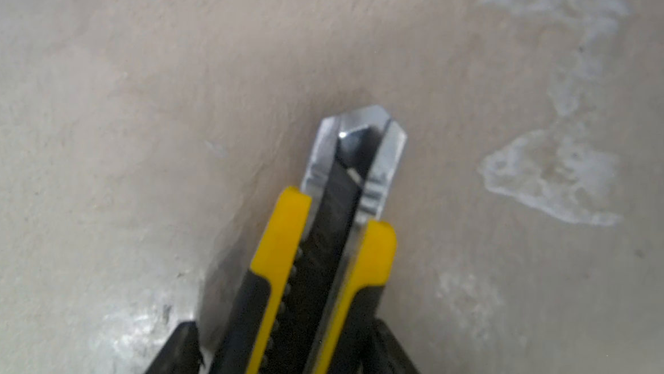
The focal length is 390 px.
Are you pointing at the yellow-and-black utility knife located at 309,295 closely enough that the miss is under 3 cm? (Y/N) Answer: Y
